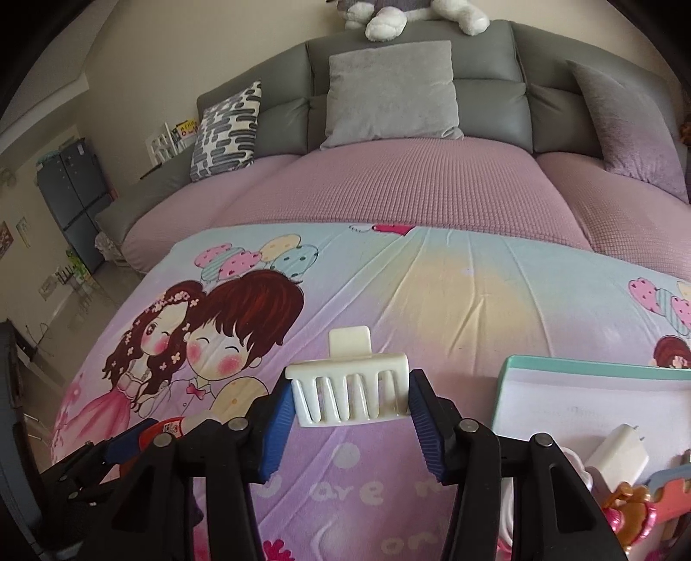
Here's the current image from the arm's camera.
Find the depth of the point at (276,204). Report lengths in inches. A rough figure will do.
About 19 in.

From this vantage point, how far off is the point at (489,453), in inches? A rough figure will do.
About 2 in.

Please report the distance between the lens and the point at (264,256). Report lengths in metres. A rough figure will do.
About 0.33 m.

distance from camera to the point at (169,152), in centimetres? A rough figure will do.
About 124 cm.

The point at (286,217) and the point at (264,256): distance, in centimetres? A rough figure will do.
About 15 cm.

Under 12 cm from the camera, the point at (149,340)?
No.

